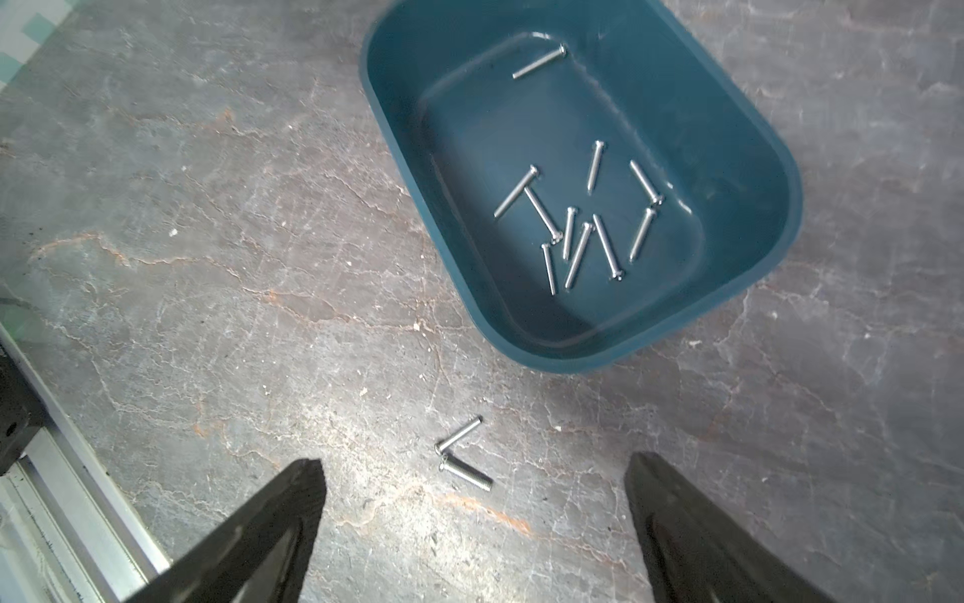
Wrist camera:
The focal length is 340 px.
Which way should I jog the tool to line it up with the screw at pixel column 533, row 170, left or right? right
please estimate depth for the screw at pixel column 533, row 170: 243 mm
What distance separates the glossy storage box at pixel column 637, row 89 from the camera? 220 mm
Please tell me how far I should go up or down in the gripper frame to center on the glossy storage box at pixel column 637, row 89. up by 100 mm
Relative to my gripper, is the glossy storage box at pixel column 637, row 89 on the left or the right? right
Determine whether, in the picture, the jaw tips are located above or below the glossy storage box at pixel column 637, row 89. below
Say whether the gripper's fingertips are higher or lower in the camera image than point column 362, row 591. higher
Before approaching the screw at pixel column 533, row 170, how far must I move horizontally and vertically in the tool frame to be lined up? right by 40 mm, up by 52 mm
